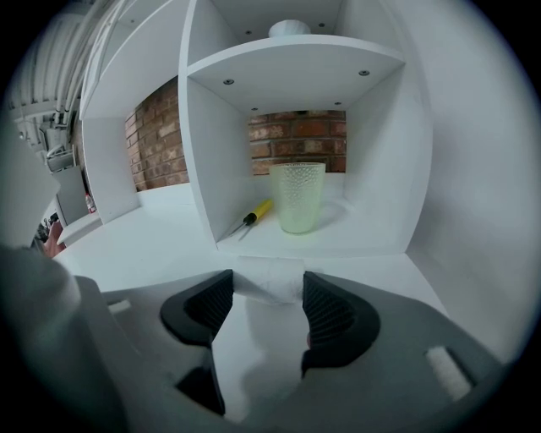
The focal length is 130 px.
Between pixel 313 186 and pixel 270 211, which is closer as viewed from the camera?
pixel 313 186

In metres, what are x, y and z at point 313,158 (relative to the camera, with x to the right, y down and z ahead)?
(0.143, -0.182, 0.398)

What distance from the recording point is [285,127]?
0.371 metres

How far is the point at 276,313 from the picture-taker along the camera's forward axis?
99mm

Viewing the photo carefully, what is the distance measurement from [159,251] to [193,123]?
0.723ft

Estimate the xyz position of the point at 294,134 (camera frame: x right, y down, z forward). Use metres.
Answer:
(0.079, -0.258, 0.375)

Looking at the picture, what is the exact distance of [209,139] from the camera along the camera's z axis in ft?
0.516

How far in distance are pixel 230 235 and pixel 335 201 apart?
0.257m

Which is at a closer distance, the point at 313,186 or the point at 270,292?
the point at 270,292

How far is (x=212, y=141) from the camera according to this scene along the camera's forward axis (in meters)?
0.165

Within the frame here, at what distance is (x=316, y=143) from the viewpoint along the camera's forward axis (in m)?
0.375

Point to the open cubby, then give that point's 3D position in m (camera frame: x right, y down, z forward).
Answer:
(372, 246), at (0.143, 0.047, 0.149)

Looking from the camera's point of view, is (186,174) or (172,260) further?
(186,174)

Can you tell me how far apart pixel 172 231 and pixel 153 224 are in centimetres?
12.0

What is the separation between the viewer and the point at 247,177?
312 millimetres

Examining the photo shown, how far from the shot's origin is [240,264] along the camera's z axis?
0.097m

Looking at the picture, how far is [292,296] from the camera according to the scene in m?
0.086

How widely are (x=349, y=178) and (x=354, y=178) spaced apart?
0.029 metres

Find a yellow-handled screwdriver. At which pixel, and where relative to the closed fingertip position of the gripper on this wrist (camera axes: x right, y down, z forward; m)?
(253, 215), offset (-0.024, -0.049, 0.122)
